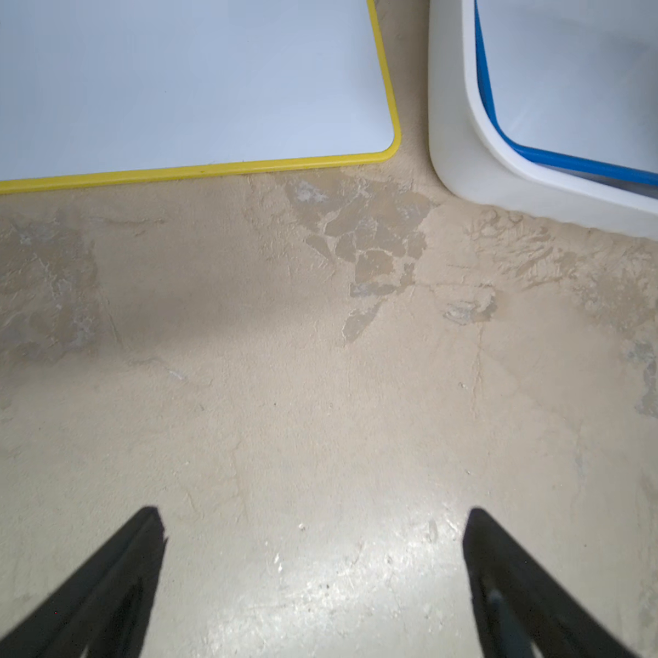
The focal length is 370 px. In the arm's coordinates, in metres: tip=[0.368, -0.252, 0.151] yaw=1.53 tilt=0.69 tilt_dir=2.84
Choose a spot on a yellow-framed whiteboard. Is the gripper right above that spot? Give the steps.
Yellow-framed whiteboard: pixel (148, 86)
Where the gripper would land: (271, 453)
Offset right in the image ≈ -0.085 m
Offset up in the image ≈ 0.216 m
Image right, in the arm's axes = (cos(yaw), sin(yaw)) = (cos(1.53), sin(1.53)) = (0.041, 0.999)
Image up, in the arm's axes = (-sin(yaw), cos(yaw)) = (-0.999, 0.041)
Move = offset right * image right + offset up * image up = -0.085 * (0.041, 0.999) + 0.216 * (-0.999, 0.041) = (-0.219, -0.076) m
Target = tip + move = (0.368, -0.252) + (-0.219, -0.076) = (0.149, -0.328) m
Length of the move = sqrt((-0.219)^2 + (-0.076)^2) = 0.232 m
Lined up (within 0.02 m)? 0.232 >= 0.02, so no
